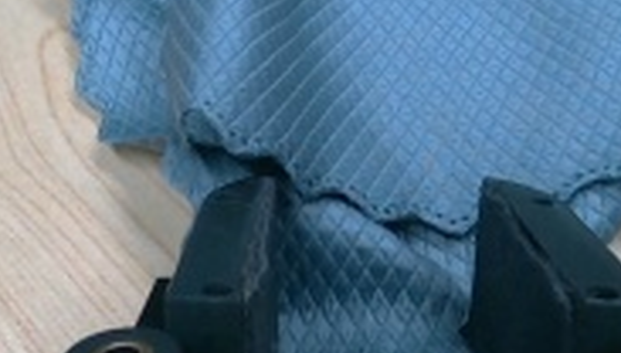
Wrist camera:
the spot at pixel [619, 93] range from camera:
11 cm
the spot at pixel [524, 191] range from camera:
9 cm
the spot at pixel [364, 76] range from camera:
12 cm
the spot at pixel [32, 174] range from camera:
13 cm
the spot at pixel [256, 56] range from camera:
10 cm
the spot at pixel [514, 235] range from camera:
8 cm
